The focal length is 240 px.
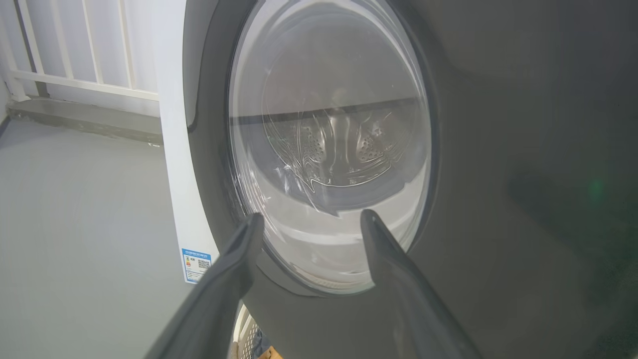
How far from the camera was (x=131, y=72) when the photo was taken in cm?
117.0

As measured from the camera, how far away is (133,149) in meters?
1.230

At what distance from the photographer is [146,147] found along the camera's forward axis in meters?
1.276

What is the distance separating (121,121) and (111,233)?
0.854 metres

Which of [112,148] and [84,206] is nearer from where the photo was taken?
[84,206]

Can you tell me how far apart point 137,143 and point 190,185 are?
45.72 inches

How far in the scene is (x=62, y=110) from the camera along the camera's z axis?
121.7 centimetres

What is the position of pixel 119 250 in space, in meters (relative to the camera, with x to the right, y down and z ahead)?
(-0.563, 0.162, 0.670)

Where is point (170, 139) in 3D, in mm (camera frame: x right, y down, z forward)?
(-263, -93, 423)

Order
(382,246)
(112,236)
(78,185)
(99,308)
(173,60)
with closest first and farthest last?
(382,246), (173,60), (99,308), (112,236), (78,185)

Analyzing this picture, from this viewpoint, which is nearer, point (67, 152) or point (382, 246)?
point (382, 246)

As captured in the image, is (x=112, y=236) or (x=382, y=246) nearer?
(x=382, y=246)

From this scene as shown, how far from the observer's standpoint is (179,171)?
1.478 feet

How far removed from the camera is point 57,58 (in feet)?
3.736

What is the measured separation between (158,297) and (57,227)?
0.446 meters

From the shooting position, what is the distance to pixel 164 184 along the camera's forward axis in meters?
0.994

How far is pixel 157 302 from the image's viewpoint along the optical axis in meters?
0.563

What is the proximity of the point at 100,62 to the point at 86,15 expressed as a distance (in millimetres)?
205

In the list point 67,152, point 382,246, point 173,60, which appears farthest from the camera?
point 67,152

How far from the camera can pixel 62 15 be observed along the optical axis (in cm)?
103.4

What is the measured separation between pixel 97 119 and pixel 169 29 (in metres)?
1.298

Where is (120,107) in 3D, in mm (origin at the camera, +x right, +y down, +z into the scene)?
(-1072, -456, 1271)

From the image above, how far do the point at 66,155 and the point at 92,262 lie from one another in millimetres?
799
